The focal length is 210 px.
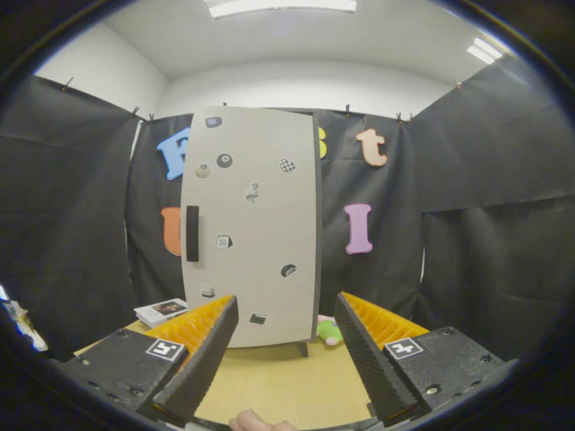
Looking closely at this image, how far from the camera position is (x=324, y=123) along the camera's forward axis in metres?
1.197

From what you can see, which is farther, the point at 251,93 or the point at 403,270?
the point at 251,93

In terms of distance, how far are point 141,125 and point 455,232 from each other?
211.5 centimetres

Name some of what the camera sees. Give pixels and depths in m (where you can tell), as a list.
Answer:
- tall pale shoe cabinet (256, 239): 0.522 m
- dark vertical handle (192, 234)
- wooden table (281, 380)

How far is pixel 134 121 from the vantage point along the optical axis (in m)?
1.019

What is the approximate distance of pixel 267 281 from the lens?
52.3 centimetres

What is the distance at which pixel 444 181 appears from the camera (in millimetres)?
901

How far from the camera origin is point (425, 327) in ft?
2.888

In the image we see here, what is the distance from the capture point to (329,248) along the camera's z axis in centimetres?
112.8

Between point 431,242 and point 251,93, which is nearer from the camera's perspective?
point 431,242

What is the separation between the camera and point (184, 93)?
1635 mm

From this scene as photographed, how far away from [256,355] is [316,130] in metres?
0.901

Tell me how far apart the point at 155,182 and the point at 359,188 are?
121.7 centimetres

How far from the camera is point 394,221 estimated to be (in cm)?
113.6

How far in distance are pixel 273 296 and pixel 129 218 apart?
1.029 meters

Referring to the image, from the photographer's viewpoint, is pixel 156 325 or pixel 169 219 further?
pixel 169 219

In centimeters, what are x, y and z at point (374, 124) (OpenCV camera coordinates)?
(58.4, -70.3, 119.6)

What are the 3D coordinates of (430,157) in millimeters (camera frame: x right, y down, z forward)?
(854, -402, 992)
